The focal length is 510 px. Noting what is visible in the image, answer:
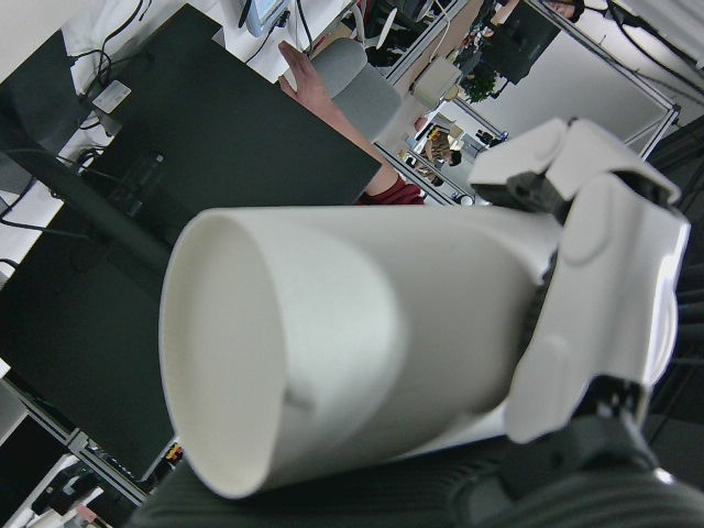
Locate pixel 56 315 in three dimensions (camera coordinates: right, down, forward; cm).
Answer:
(-40.4, 6.5, 69.1)

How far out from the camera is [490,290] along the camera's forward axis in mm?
108

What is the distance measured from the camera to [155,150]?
27.33 inches

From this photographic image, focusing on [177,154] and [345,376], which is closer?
[345,376]

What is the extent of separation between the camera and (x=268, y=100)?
2.280ft

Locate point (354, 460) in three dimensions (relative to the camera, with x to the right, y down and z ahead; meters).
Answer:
(0.000, 0.038, 0.100)

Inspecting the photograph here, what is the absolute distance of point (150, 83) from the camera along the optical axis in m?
0.758

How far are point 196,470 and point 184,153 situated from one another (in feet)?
2.135

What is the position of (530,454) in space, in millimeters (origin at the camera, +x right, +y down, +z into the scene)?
(32, 34, 92)

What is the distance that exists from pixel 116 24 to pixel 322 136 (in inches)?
12.76

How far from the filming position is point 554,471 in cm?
8.7

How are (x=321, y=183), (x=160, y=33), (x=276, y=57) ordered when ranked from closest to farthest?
(x=321, y=183) → (x=160, y=33) → (x=276, y=57)

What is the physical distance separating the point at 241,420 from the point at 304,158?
0.614 metres

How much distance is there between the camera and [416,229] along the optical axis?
110 millimetres

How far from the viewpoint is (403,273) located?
0.100m

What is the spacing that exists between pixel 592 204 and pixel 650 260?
14 millimetres

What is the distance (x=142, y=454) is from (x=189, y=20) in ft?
2.096

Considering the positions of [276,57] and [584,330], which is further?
[276,57]

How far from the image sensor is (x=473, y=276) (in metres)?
0.107

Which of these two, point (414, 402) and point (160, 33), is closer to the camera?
point (414, 402)

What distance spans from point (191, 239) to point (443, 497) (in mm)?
72

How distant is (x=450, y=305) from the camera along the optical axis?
0.102 m

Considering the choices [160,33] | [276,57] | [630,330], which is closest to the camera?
[630,330]
